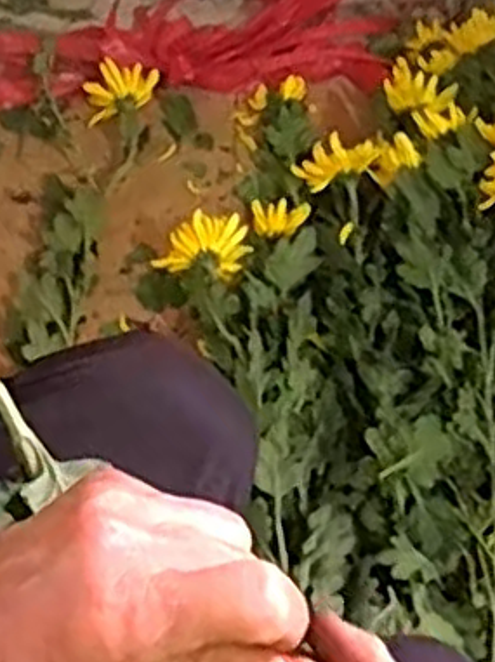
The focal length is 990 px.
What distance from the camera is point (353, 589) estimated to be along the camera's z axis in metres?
0.710

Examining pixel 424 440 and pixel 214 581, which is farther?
pixel 424 440

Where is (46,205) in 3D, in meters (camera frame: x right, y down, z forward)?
(-0.190, -0.118, 0.928)

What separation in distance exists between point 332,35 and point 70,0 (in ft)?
0.904

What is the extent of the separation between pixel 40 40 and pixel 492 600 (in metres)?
0.647

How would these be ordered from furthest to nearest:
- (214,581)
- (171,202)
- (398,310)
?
(171,202)
(398,310)
(214,581)

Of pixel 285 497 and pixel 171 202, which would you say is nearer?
pixel 285 497

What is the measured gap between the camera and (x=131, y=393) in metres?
0.440

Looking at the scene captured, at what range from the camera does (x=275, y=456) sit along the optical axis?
75.0 cm

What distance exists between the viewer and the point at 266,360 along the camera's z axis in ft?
2.596

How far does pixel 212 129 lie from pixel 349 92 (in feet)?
0.494

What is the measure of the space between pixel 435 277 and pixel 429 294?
1.6 cm

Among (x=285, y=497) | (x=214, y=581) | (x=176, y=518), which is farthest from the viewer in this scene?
(x=285, y=497)

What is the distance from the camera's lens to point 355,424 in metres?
0.785

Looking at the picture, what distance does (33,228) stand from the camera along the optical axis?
3.037 ft

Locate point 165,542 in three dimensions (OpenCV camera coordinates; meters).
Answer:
(-0.024, 0.062, 0.291)

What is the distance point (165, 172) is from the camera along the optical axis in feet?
3.080

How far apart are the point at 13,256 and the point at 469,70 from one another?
46.8 centimetres

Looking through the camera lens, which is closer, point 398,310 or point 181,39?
point 398,310

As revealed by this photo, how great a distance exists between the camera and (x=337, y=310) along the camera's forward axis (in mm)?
845

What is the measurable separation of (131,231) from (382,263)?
23.5 centimetres

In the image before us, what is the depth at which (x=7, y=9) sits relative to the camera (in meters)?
1.008

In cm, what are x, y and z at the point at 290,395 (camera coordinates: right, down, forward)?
(3.4, 5.1, 78.6)
